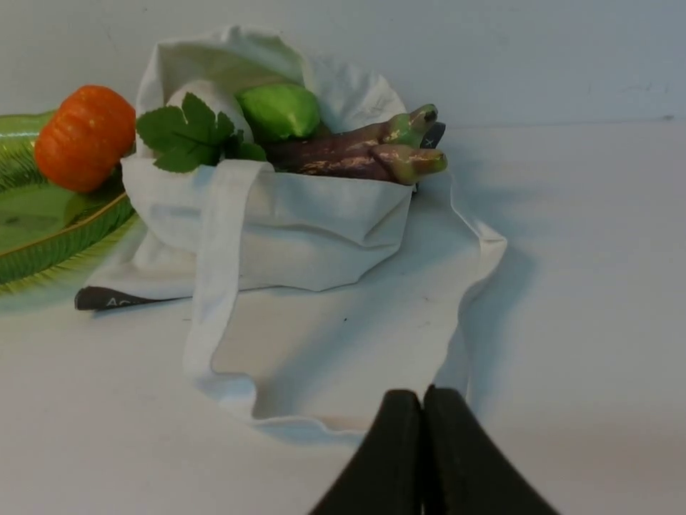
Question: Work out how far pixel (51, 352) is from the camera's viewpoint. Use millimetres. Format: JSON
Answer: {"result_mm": 366}

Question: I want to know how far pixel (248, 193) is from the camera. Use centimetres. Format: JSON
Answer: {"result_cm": 32.6}

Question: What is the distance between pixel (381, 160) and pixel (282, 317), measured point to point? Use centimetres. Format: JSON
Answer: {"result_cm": 11.0}

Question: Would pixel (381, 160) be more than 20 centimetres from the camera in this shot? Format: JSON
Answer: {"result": true}

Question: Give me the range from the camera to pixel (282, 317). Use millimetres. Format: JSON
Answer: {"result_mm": 375}

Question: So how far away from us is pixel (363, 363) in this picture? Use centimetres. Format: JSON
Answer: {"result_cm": 33.9}

